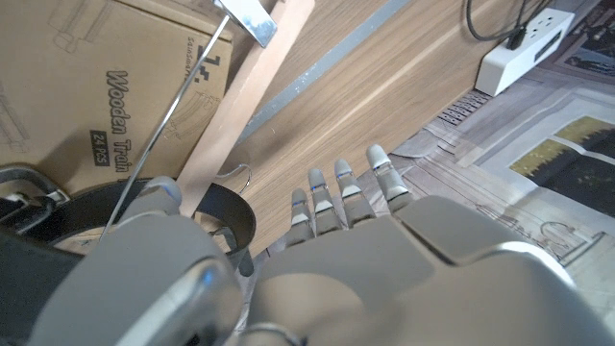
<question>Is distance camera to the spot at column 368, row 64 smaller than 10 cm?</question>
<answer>No</answer>
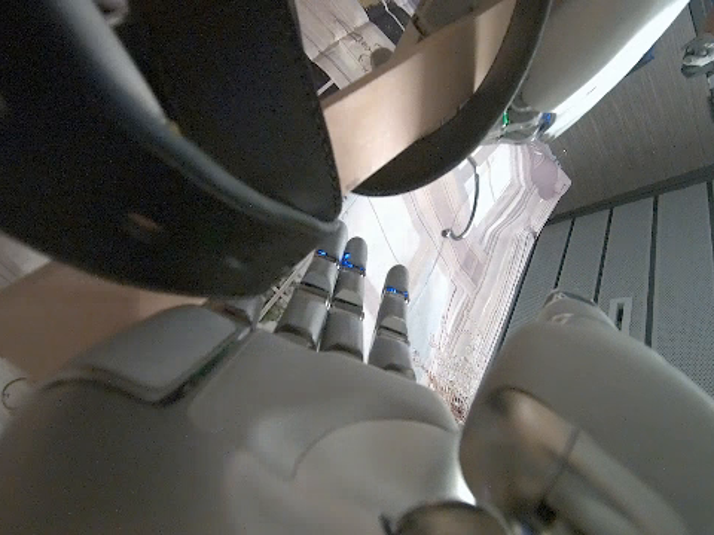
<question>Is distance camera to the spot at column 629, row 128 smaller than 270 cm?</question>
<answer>Yes</answer>
